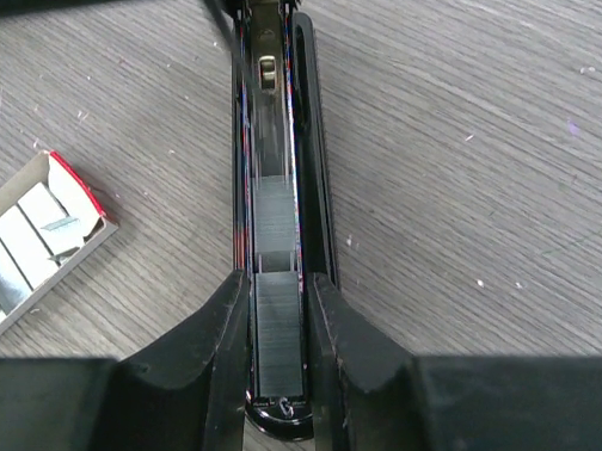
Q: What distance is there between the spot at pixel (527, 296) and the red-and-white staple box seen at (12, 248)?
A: 18.4 centimetres.
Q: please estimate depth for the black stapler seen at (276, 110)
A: 14.5 centimetres.
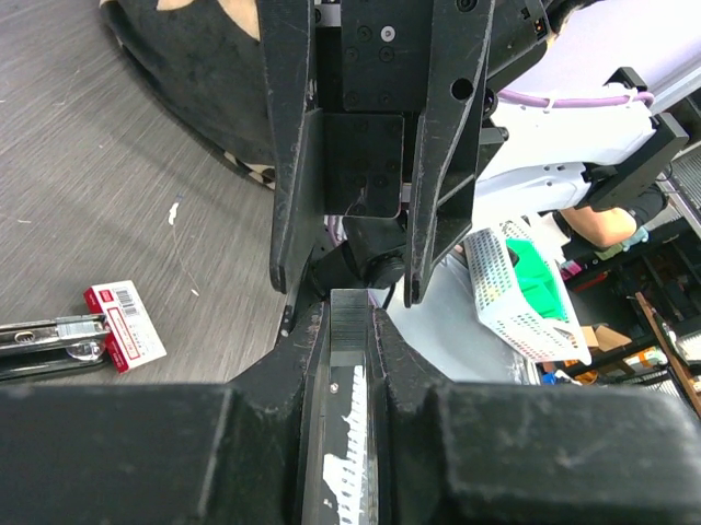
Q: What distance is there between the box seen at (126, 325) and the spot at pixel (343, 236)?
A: 34.3 centimetres.
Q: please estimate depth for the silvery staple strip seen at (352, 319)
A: 14.9 centimetres.
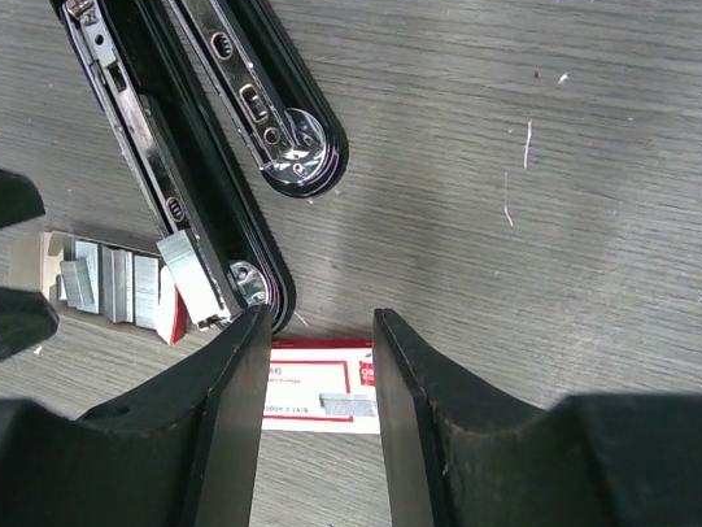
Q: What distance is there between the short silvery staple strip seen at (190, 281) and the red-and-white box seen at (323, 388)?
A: 6.9 centimetres.
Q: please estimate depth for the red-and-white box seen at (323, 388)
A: 20.9 centimetres.
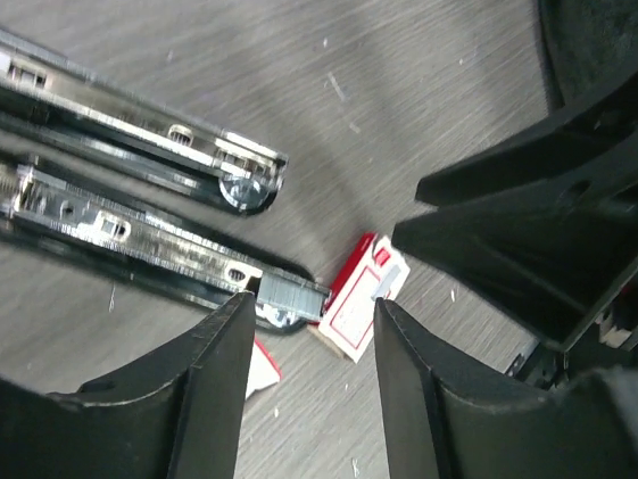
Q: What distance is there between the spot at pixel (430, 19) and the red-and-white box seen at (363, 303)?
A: 20.3 centimetres.
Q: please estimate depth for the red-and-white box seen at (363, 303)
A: 25.8 centimetres.
